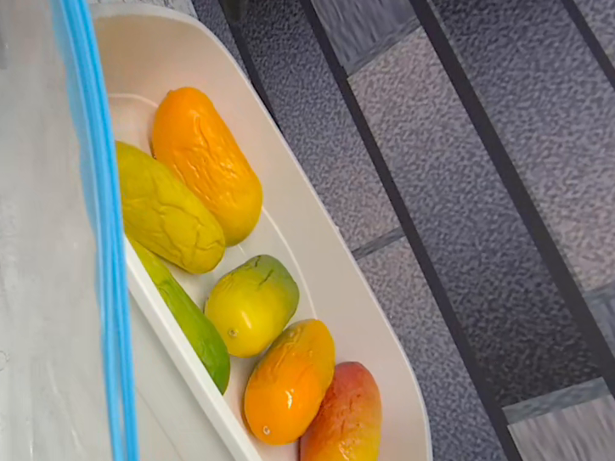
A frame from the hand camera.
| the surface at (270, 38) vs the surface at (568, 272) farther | surface at (270, 38) |
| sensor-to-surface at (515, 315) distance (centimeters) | 60.1 |
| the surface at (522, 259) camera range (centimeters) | 60.5 |
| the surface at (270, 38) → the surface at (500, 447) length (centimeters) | 47.8 |
